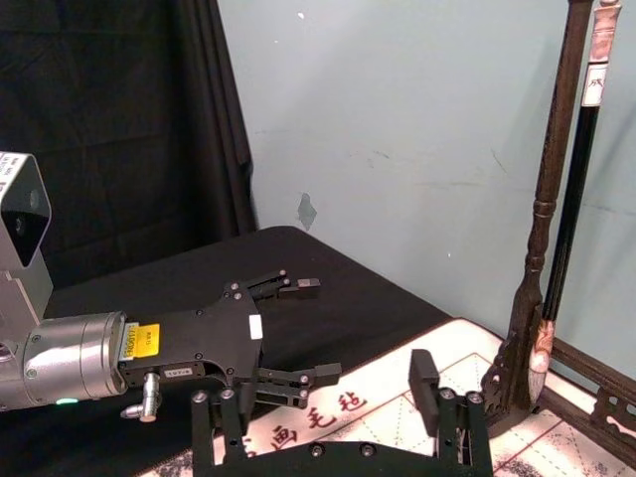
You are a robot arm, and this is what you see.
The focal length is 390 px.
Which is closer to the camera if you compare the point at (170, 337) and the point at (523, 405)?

point at (170, 337)

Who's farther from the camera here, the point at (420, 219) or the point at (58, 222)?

point at (58, 222)

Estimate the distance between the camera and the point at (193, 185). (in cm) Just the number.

85.7

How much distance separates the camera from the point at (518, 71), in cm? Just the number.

33.3

